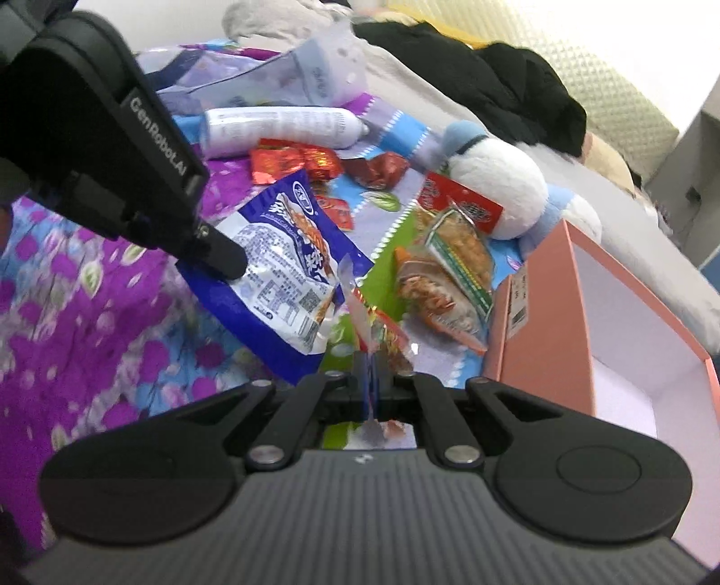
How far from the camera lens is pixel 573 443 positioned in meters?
0.052

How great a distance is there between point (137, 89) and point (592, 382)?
0.219m

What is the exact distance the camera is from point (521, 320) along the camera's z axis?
0.257 metres

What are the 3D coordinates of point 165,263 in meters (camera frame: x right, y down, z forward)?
(-0.149, -0.011, 0.217)

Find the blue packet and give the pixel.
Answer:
(279, 266)

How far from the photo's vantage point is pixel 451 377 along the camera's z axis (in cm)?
25.9

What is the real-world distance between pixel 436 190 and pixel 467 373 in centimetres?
23.5

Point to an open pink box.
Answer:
[585,315]

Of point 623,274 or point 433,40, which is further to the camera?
point 433,40

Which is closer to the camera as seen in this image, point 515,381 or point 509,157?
point 515,381

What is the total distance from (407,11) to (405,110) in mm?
1387

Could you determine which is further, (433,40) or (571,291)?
(433,40)

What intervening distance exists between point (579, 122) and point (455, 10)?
46.47 inches

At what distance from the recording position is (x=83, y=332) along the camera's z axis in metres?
0.169

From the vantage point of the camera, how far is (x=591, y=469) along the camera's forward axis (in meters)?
0.044

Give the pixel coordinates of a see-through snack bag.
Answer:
(446, 275)

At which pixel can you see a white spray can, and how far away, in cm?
(279, 126), 35.1 cm

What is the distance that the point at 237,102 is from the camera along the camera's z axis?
0.342 metres

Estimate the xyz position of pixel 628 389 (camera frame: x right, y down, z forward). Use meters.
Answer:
(0.359, 0.151, 0.333)

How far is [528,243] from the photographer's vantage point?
406 mm

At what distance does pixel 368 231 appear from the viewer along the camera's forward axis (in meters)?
0.344
